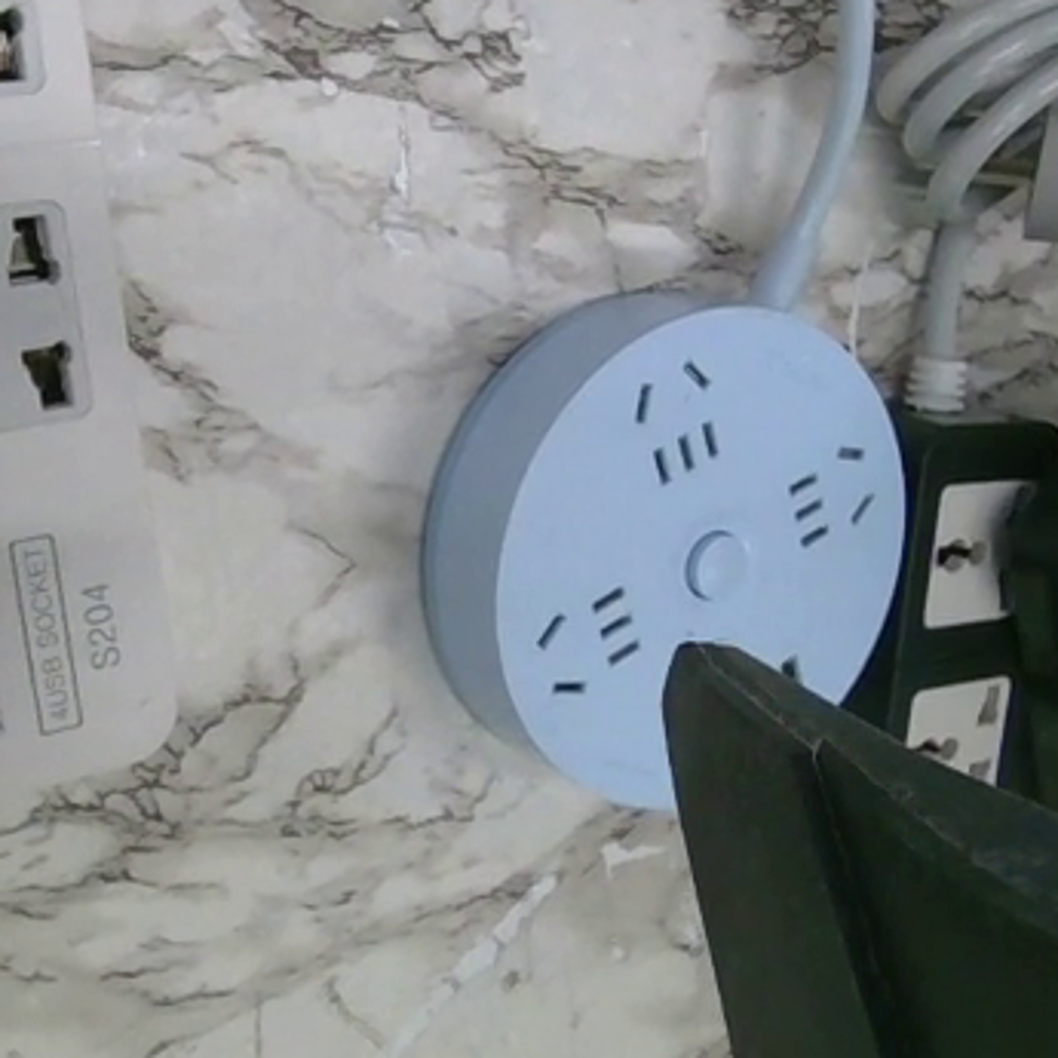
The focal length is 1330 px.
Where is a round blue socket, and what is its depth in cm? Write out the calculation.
Position in the image: (667, 501)
Edge pixels: (540, 750), (795, 317)
Size in the image = sqrt((795 - 540)^2 + (750 - 317)^2) = 503 px
Real size ≈ 10.2 cm
Depth = focal length * real size / size in the image = 1330 * 10.2 / 503 = 27.0 cm
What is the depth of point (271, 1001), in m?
0.288
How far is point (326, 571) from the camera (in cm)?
27.0
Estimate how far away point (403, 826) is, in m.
0.293
